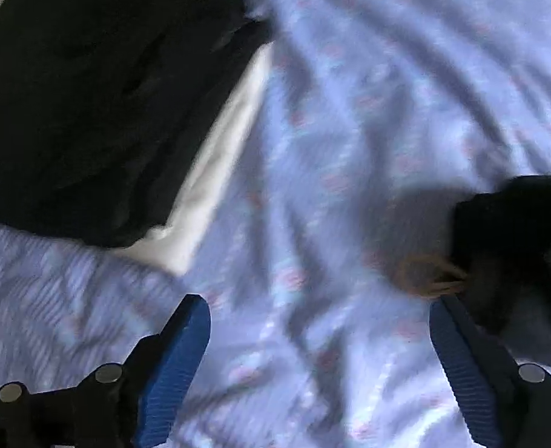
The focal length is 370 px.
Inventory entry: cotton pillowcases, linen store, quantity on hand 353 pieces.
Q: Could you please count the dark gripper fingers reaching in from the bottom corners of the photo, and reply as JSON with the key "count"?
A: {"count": 2}
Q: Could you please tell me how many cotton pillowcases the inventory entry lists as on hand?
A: The entry lists 353 pieces of cotton pillowcases on hand.
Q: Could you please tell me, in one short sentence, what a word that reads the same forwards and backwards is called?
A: A word that reads the same forwards and backwards is called a palindrome.
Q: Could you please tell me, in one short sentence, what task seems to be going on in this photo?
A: The gripper seems to be moving in to handle something lying on the patterned fabric.
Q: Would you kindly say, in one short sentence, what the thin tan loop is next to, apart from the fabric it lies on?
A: The thin tan loop is next to a dark object at the right side of the photo.
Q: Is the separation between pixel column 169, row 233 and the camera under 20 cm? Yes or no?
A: No
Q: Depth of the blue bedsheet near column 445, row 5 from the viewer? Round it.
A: 34 cm.
